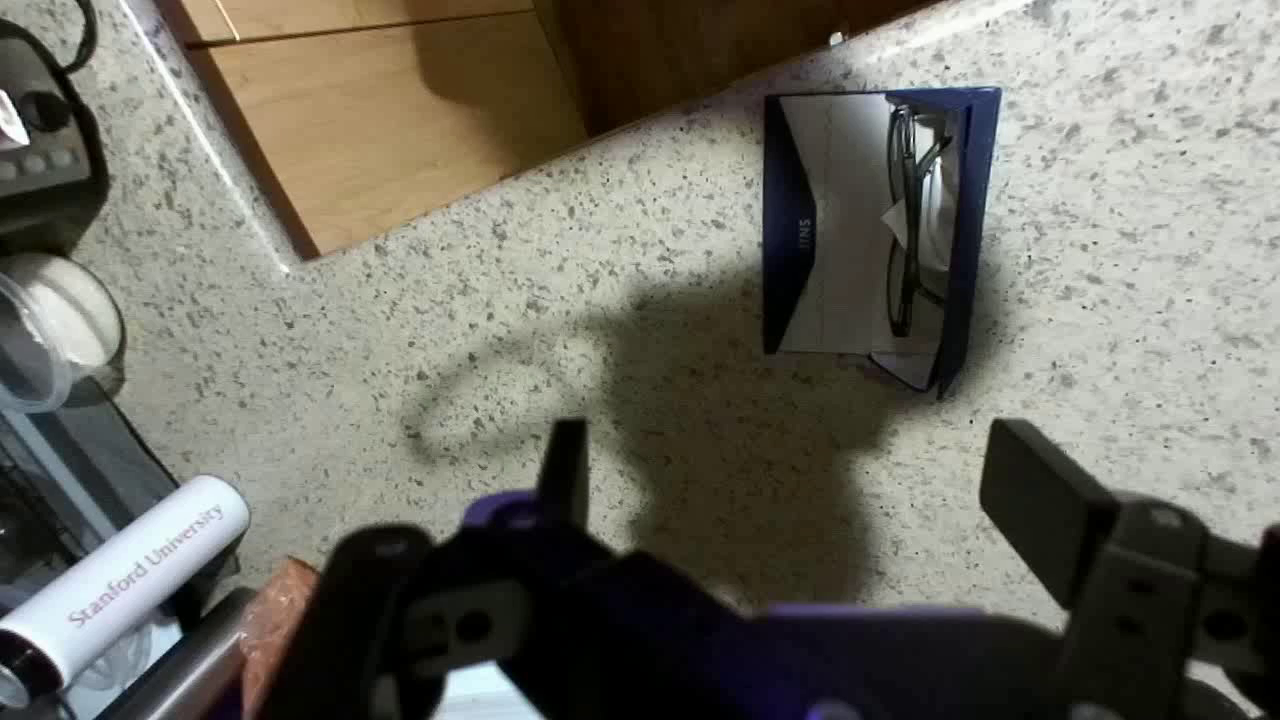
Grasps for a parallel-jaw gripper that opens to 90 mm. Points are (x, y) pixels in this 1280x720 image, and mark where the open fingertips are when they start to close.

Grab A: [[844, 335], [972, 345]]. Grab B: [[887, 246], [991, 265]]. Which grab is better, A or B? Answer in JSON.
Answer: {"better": "B", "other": "off_balance"}

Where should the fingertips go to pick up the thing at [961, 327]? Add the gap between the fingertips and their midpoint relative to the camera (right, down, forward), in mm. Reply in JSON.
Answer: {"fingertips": [[887, 244], [997, 246]], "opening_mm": 60, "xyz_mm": [171, -68, 429]}

